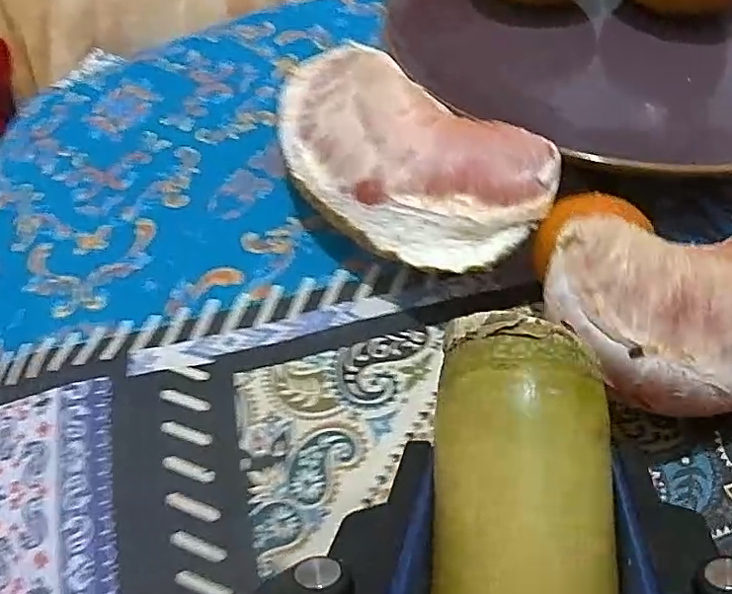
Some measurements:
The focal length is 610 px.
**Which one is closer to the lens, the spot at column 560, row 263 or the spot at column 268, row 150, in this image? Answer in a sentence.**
That's the spot at column 560, row 263.

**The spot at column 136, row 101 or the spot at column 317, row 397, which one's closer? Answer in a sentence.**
That would be the spot at column 317, row 397.

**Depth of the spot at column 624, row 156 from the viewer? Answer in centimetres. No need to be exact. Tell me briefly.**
Around 17 centimetres.

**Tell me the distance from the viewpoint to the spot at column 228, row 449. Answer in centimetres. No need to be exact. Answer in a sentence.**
I'd estimate 15 centimetres.

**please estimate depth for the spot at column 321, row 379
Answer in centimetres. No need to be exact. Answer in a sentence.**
It's 16 centimetres away.

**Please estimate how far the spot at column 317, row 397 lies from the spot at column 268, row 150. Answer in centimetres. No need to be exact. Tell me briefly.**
Looks like 10 centimetres.

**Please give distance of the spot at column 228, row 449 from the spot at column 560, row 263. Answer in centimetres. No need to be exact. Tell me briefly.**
Roughly 9 centimetres.

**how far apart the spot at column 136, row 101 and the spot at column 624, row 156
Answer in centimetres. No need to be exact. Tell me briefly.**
About 21 centimetres apart.

